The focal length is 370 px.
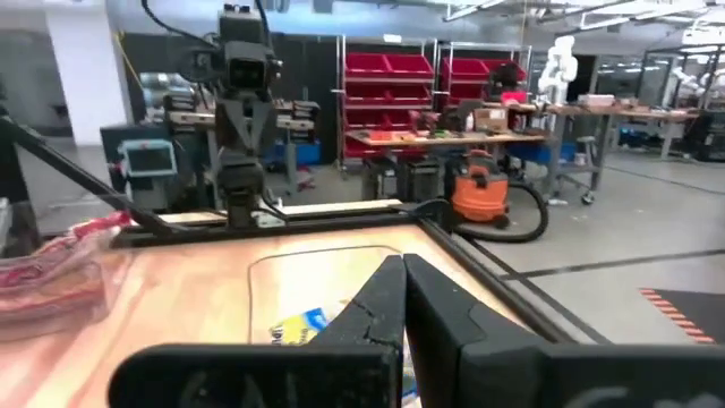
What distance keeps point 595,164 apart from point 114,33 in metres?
5.665

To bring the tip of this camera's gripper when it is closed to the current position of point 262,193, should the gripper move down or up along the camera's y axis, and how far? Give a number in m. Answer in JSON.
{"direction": "up", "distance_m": 0.043}

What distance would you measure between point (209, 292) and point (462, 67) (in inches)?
181.65

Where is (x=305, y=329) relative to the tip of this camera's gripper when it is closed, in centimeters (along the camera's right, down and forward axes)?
(-6.0, 8.5, 19.5)

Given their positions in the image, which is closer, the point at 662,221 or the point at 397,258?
the point at 397,258

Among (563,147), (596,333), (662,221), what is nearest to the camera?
(596,333)

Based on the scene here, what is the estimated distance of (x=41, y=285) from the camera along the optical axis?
0.439 metres

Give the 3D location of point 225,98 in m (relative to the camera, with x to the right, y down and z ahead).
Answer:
(-0.165, -0.128, 0.434)

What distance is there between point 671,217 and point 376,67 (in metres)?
3.489

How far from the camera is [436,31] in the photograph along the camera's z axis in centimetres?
524.7

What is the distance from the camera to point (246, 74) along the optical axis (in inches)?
17.05

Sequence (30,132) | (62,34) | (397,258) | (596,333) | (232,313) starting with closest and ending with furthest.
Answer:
(397,258) < (232,313) < (30,132) < (596,333) < (62,34)

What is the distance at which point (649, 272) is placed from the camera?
7.618 ft

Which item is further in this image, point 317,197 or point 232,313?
point 317,197

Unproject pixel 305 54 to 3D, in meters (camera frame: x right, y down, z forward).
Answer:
(-0.758, -1.930, 4.680)

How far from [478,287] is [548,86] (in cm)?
339.6

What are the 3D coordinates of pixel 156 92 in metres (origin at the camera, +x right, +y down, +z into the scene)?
(-1.446, -0.789, 2.531)

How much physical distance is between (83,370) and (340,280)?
0.321 metres

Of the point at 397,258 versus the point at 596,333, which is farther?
the point at 596,333

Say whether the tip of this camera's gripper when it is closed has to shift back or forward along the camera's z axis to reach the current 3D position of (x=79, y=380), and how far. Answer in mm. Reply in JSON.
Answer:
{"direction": "forward", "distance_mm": 255}

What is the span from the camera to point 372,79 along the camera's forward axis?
458.7cm

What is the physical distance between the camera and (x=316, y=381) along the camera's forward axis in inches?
1.39

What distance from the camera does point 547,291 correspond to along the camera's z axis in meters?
2.110

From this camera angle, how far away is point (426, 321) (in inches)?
3.02

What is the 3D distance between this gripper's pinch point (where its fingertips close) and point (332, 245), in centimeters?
58.9

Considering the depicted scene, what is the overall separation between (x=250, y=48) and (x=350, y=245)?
0.384 meters

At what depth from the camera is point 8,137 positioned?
566mm
